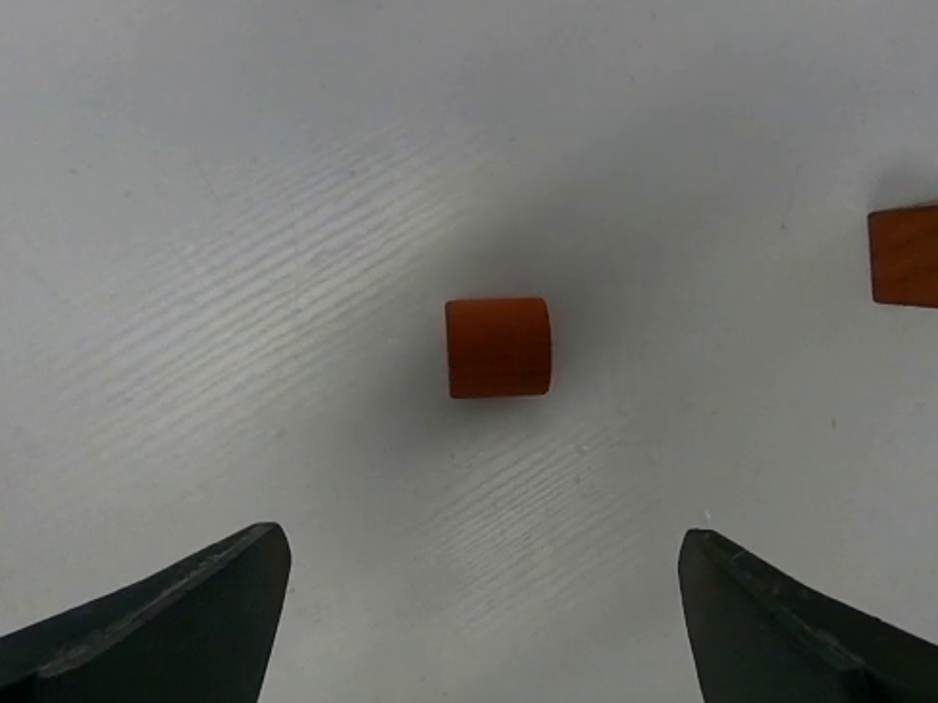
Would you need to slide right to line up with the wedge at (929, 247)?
Yes.
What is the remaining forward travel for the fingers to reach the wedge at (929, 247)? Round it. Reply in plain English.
Measured along the approach axis, the fingertips are short of the wedge at (929, 247) by 11 centimeters.
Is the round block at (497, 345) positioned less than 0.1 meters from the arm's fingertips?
Yes.
